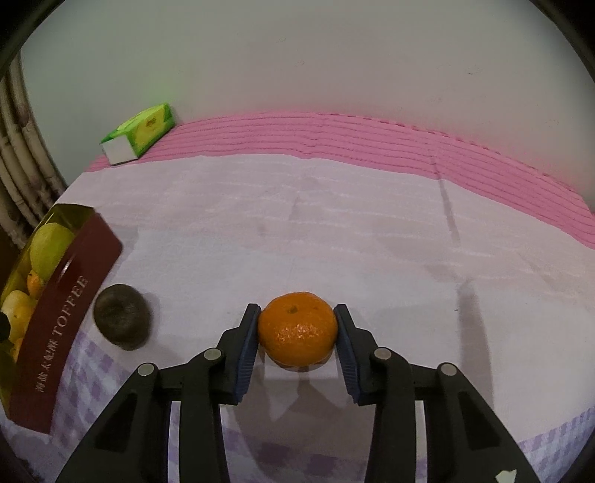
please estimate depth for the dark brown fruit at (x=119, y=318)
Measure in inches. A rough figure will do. 4in
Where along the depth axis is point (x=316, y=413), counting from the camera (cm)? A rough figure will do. 9cm
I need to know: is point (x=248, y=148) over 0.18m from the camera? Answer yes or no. yes
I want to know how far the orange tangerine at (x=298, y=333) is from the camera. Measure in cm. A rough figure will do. 9cm
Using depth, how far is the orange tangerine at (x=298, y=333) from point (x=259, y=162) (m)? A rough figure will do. 0.20m
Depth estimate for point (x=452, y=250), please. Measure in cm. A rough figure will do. 15cm
